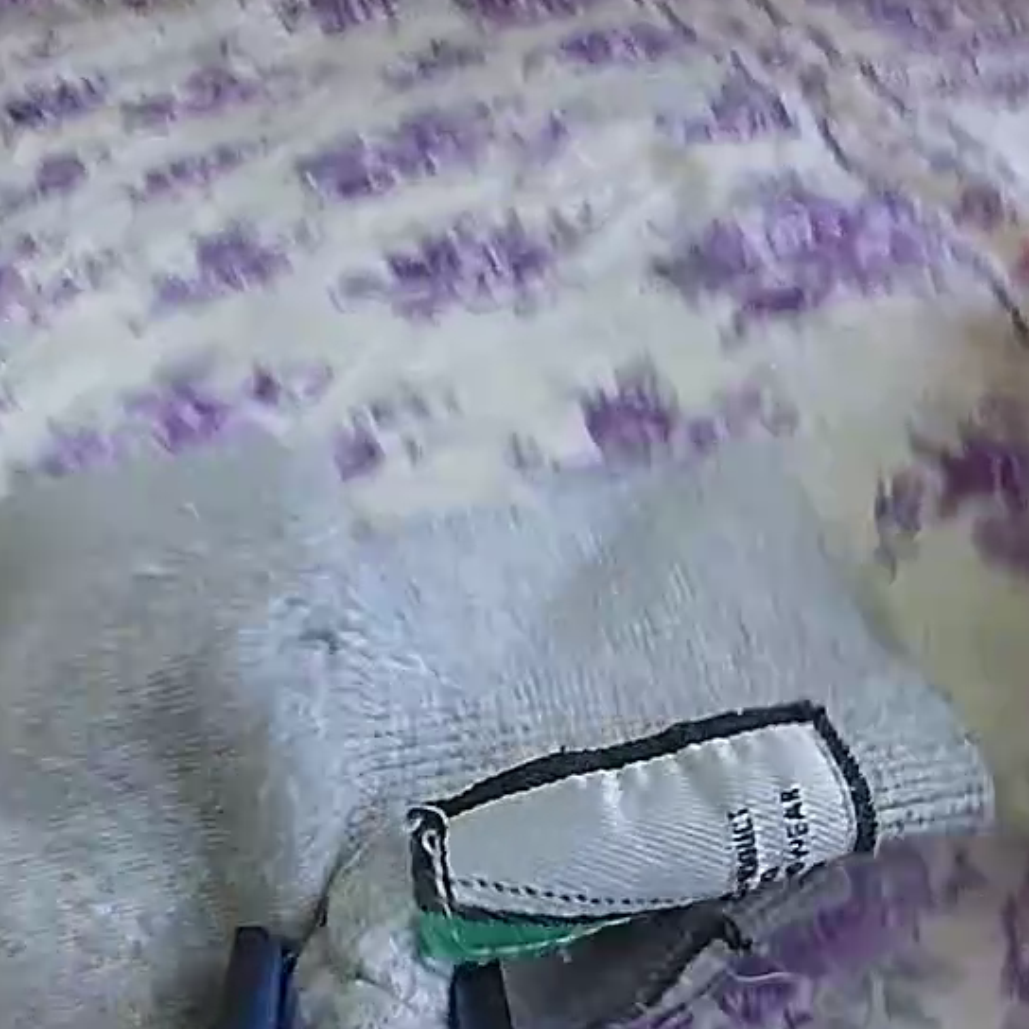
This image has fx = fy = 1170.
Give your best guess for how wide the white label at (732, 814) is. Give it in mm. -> 15
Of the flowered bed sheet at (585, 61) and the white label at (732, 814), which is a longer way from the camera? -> flowered bed sheet
